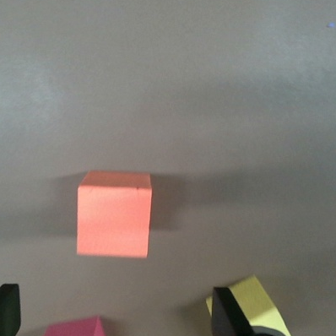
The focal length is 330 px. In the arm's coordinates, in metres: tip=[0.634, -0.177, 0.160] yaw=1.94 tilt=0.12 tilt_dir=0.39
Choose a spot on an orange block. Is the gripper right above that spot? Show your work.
Orange block: pixel (114, 213)
Going straight down, the gripper lands at: (123, 227)
Offset right in the image ≈ -0.007 m
Offset up in the image ≈ 0.012 m
Image right, in the arm's axes = (cos(yaw), sin(yaw)) = (cos(1.94), sin(1.94)) = (-0.361, 0.933)
Image up, in the arm's axes = (-sin(yaw), cos(yaw)) = (-0.933, -0.361)
Move = offset right × image right + offset up × image up = -0.007 × (-0.361, 0.933) + 0.012 × (-0.933, -0.361) = (-0.009, -0.011) m
Goal = tip + move = (0.634, -0.177) + (-0.009, -0.011) = (0.625, -0.188) m
Distance to move = √((-0.009)² + (-0.011)²) = 0.014 m
Lined up (within 0.02 m)? 0.014 < 0.02, so yes
